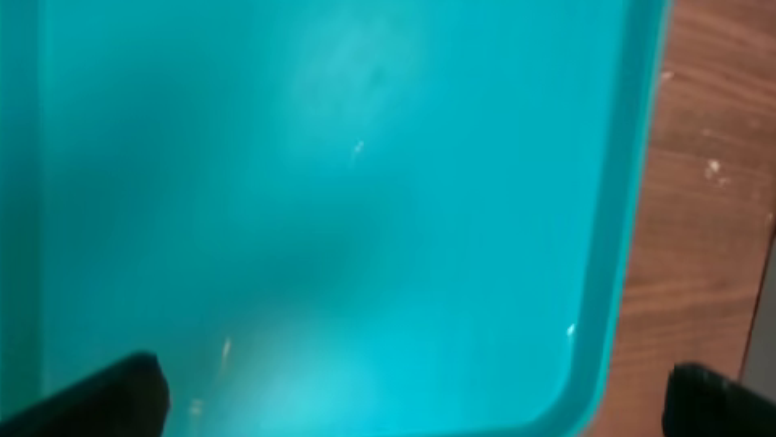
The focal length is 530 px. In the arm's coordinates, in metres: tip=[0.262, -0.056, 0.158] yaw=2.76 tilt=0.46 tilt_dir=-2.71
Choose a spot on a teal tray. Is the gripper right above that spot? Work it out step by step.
Teal tray: at (316, 91)
Going straight down, the gripper lands at: (303, 221)
Error right in the image ≈ 0.006 m
Error up in the image ≈ 0.062 m
Image right, in the arm's axes = (cos(yaw), sin(yaw)) = (cos(2.76), sin(2.76)) = (-0.928, 0.372)
Image up, in the arm's axes = (-sin(yaw), cos(yaw)) = (-0.372, -0.928)
Move = error right × image right + error up × image up = 0.006 × (-0.928, 0.372) + 0.062 × (-0.372, -0.928) = (-0.029, -0.055) m
Goal = tip + move = (0.262, -0.056) + (-0.029, -0.055) = (0.233, -0.111) m
Length of the move = √((-0.029)² + (-0.055)²) = 0.062 m
Lined up (within 0.02 m)? 0.062 ≥ 0.02, so no
